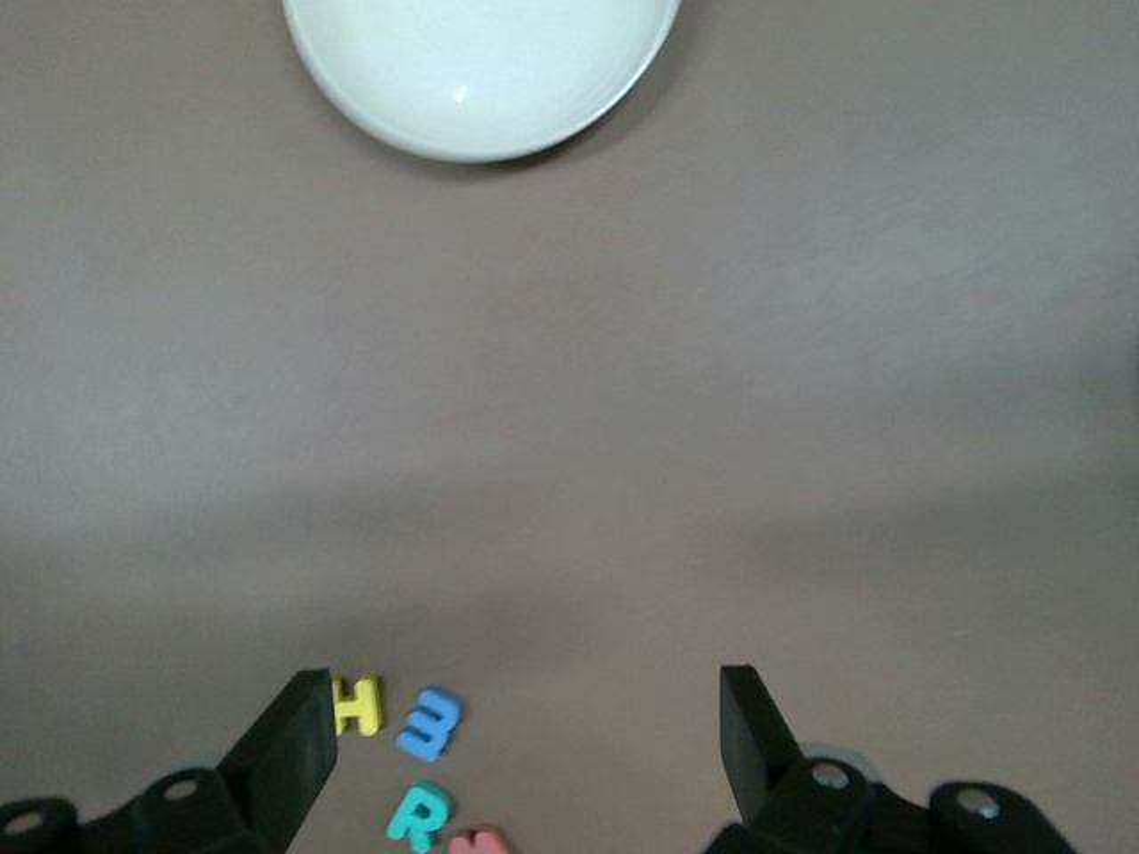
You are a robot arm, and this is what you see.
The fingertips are 20.9 centimeters off the table.
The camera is 36.8 centimeters above the table.
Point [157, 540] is 0.0 centimeters above the table.
